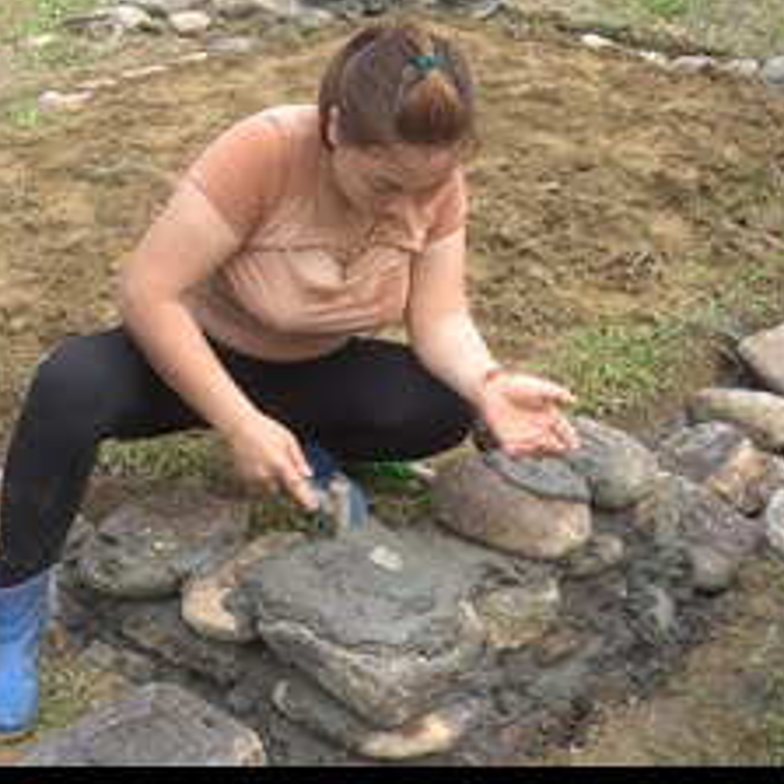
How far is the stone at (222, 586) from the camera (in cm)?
256.8
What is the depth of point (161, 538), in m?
2.705
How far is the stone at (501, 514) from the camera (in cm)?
269.9
